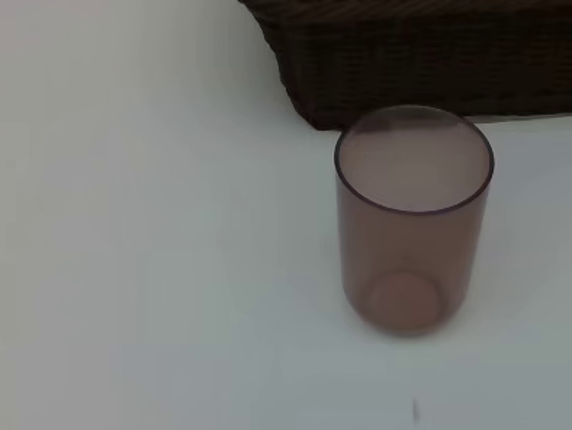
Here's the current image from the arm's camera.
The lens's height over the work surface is 348 millimeters.
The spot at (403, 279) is 50 millimeters above the work surface.
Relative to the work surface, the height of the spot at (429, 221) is 93 millimeters.
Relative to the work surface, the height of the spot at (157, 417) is 0 millimeters.
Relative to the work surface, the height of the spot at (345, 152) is 94 millimeters.
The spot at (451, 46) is 63 millimeters above the work surface.
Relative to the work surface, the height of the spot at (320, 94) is 31 millimeters.
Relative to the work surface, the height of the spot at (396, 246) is 75 millimeters.
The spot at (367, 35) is 74 millimeters above the work surface.
